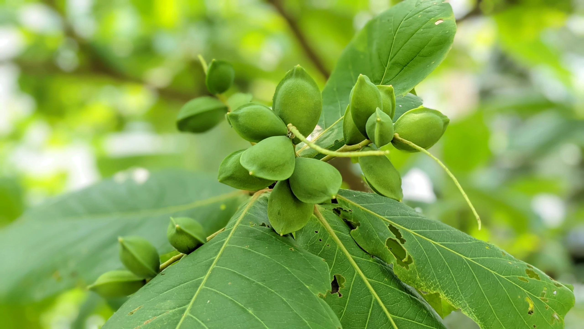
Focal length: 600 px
Which is nearer in depth, the branching stem seen at [445, 170] or the cluster of green fruit seen at [146, 258]?
[A] the cluster of green fruit [B] the branching stem
[B]
Hey, how wide's the branching stem seen at [445, 170] in mm?
2 millimetres
Test: the green unripe fruit seen at [298, 100] width greater than 60 millimetres?
[A] Yes [B] No
[B]
From the image, estimate how long the green stem seen at [332, 153] really is.
[A] 61 millimetres [B] 30 millimetres [C] 121 millimetres [D] 243 millimetres
[A]
